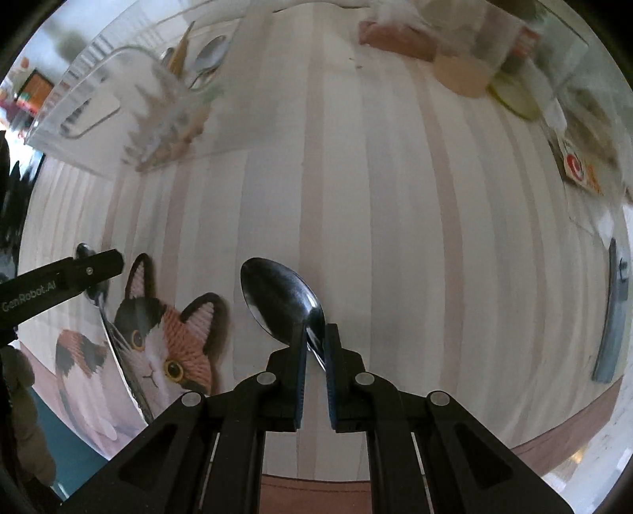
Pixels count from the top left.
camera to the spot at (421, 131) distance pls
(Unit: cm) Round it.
Maybe 15 centimetres.
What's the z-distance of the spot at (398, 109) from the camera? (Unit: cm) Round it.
15 centimetres from the camera.
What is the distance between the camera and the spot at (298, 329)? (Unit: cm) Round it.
10 centimetres.
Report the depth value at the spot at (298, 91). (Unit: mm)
Looks like 165 millimetres.
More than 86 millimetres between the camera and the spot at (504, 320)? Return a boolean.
True
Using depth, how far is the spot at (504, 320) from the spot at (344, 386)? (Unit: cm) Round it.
Straight line: 14 centimetres.
